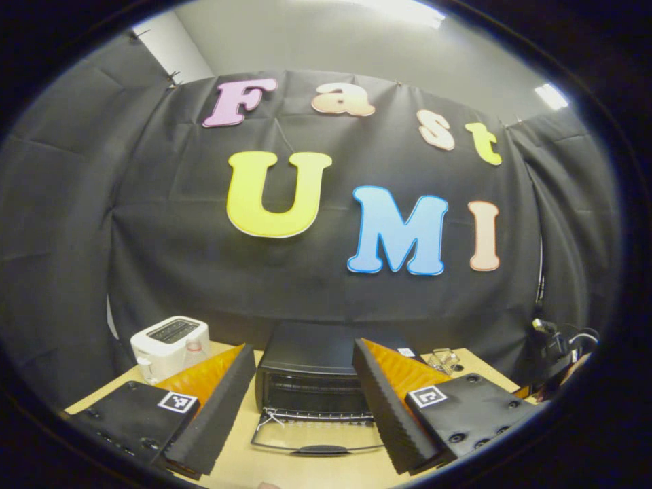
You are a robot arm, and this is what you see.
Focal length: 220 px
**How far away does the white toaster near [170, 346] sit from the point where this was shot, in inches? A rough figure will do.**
~14 in

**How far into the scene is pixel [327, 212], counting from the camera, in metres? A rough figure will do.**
~0.70 m

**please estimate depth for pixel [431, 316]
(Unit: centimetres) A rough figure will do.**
~71 cm

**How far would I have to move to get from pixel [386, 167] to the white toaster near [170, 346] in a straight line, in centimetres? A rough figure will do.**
~92 cm

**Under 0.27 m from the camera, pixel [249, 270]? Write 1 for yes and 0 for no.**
0

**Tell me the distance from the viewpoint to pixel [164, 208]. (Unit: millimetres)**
~618 mm

